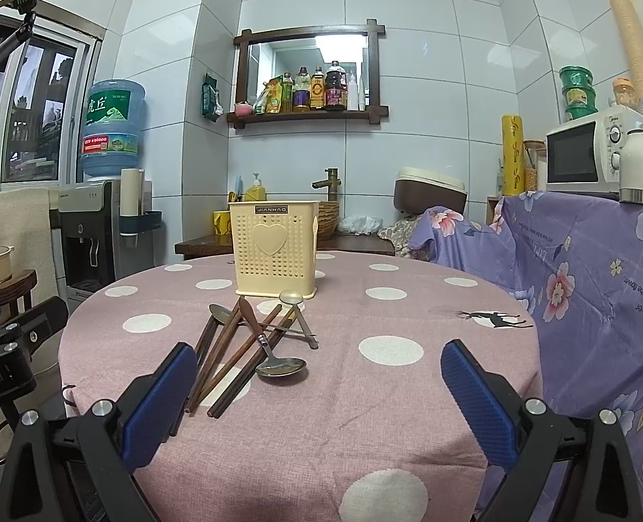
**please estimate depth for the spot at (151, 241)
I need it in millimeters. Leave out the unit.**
1110

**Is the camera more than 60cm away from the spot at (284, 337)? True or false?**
False.

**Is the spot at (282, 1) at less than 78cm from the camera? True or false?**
False.

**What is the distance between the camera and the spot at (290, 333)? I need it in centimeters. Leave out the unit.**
35.4

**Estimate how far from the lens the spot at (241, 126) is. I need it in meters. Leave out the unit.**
1.362

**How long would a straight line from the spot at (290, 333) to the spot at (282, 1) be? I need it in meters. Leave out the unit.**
1.727

